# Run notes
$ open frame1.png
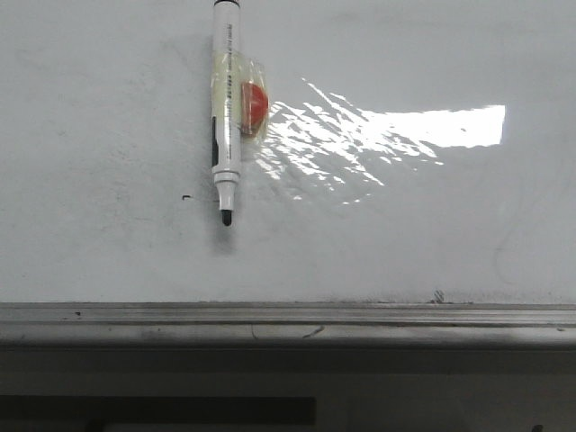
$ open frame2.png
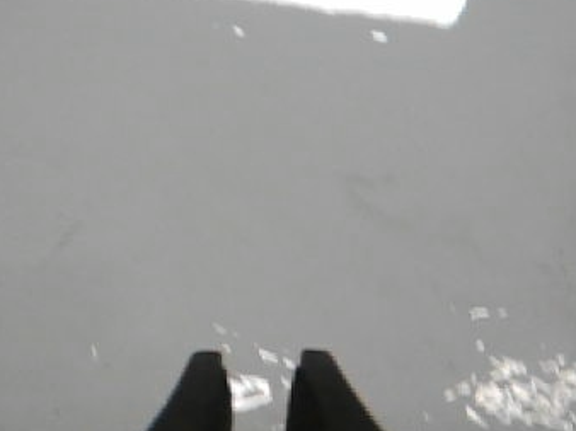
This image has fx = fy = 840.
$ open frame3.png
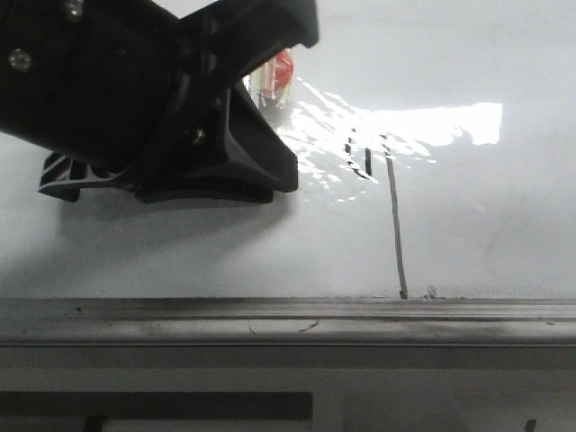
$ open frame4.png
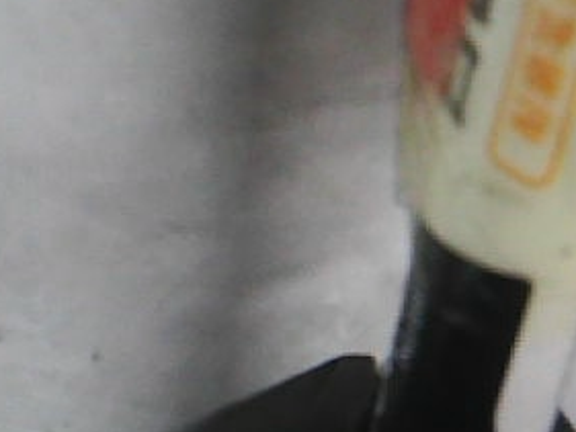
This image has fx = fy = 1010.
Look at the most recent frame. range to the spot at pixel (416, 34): 0.082 m.
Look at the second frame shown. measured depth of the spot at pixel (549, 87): 0.300 m.
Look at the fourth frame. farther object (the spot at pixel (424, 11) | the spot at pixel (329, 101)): The spot at pixel (329, 101).
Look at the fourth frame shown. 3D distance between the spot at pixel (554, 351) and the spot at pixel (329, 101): 0.066 m.
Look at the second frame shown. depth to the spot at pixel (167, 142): 0.249 m.
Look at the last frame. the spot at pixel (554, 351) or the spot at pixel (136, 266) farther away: The spot at pixel (136, 266).
